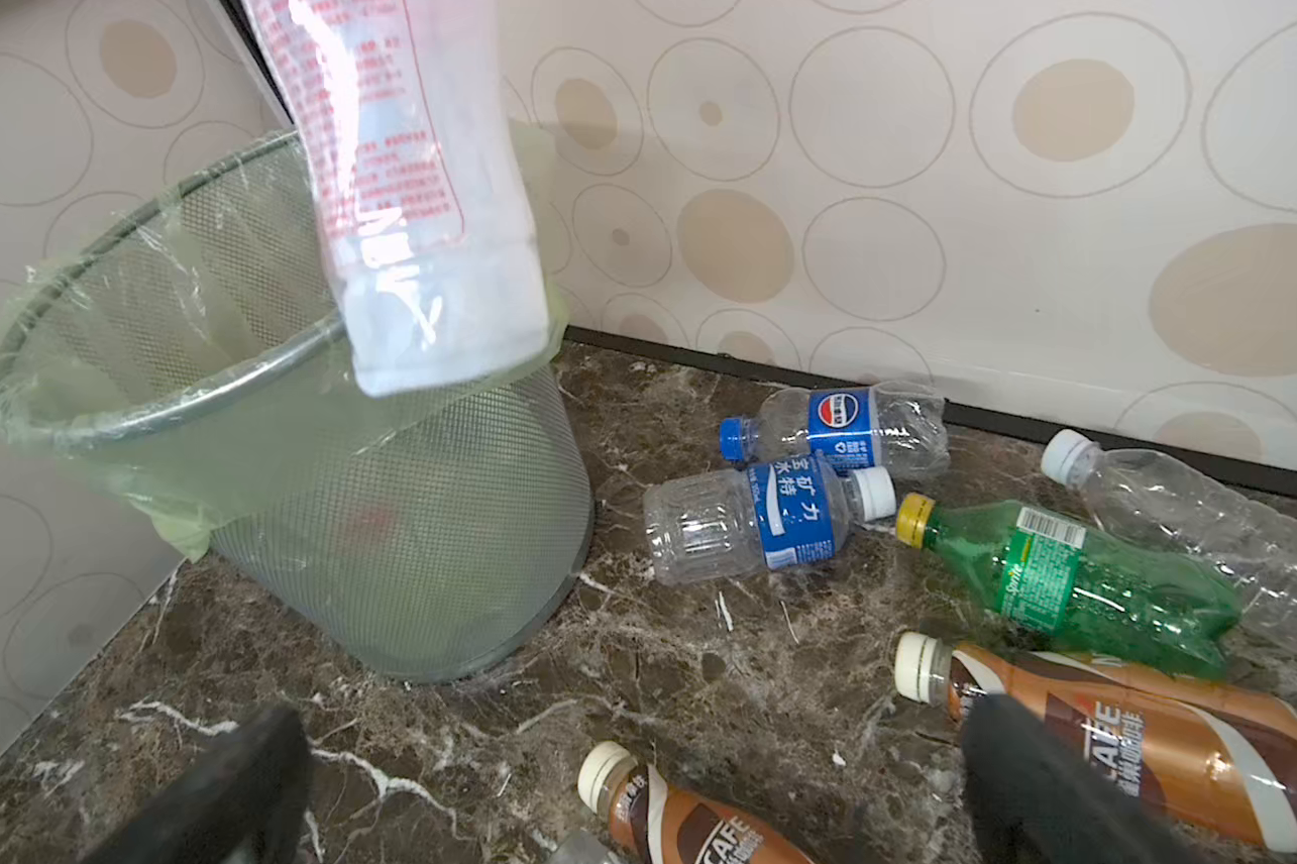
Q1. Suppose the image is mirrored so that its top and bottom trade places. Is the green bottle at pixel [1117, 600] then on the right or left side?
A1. Right

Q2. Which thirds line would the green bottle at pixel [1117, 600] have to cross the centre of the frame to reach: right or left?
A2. Left

